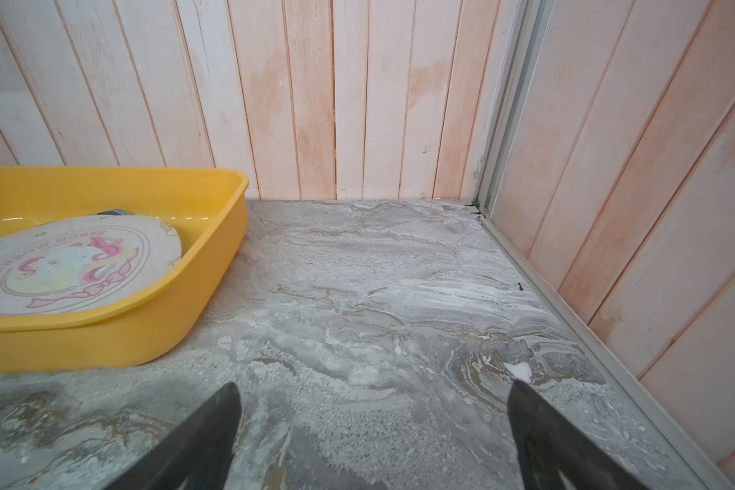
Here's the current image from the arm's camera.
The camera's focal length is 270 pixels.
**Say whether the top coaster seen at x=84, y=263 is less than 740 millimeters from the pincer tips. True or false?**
True.

